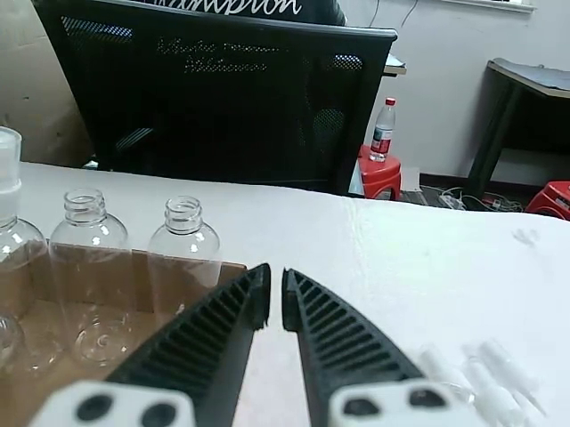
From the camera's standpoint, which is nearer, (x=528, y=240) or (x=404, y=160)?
(x=528, y=240)

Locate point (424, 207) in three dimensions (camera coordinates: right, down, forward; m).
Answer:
(0.153, -0.007, 0.462)

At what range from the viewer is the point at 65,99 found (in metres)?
1.352

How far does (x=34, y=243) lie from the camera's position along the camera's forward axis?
8.64 inches

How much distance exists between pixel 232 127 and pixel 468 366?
435mm

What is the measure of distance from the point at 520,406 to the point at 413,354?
0.069m

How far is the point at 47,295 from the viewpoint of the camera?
0.265m

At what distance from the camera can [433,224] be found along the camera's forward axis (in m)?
0.433

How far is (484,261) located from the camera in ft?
1.266

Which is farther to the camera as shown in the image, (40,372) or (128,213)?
(128,213)

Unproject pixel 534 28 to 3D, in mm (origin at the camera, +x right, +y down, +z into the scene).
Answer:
(1119, -853, 1846)

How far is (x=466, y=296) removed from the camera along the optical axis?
0.340m

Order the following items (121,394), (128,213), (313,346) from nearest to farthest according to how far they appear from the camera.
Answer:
(121,394) < (313,346) < (128,213)

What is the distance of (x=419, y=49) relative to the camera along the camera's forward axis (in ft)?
6.210

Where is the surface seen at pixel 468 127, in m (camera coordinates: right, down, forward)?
(0.909, -0.445, 2.076)

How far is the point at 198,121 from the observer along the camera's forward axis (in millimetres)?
574

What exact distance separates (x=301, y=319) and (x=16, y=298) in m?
0.213

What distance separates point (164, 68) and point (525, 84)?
1.604m

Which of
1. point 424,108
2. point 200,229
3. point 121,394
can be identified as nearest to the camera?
point 121,394

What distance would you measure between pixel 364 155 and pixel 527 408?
1.251 metres

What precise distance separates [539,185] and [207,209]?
2265 mm

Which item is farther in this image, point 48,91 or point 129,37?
point 48,91

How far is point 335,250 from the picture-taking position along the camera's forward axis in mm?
375
